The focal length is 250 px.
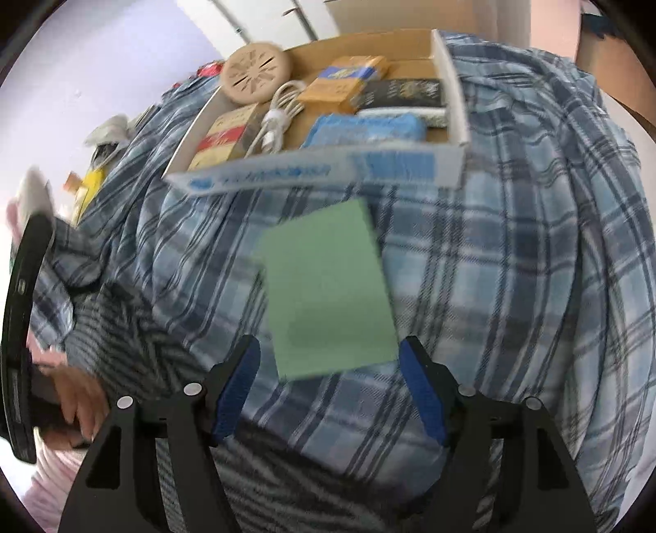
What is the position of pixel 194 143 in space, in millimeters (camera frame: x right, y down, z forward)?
(-134, -132, 205)

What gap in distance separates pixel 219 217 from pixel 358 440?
191 mm

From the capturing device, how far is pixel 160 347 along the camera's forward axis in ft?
0.504

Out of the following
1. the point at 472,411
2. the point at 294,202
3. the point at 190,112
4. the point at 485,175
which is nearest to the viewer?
the point at 472,411

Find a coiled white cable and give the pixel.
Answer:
[279,113]

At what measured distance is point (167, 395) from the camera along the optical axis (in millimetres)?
128

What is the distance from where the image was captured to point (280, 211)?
0.175 metres

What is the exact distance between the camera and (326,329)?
132mm

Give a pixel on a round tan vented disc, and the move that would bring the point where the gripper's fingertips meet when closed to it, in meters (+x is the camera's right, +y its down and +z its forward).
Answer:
(257,76), offset (-0.077, -0.253, 0.077)

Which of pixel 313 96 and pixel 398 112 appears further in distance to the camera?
pixel 313 96

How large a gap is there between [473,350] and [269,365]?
0.116 m

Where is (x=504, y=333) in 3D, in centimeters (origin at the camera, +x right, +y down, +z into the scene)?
(9.1, 3.1, 10.3)

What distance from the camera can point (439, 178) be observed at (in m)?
0.128

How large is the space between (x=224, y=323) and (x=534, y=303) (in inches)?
7.65

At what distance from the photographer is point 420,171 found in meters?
0.126

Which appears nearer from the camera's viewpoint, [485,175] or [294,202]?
[485,175]

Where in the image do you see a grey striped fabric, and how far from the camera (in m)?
(123,328), 0.169 m

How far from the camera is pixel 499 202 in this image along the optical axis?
122mm

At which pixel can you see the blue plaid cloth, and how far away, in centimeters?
[513,267], 11.0 centimeters

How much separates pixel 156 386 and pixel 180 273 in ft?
0.323

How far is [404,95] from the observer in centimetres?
14.1

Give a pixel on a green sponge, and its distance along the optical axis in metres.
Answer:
[328, 287], 0.136 metres
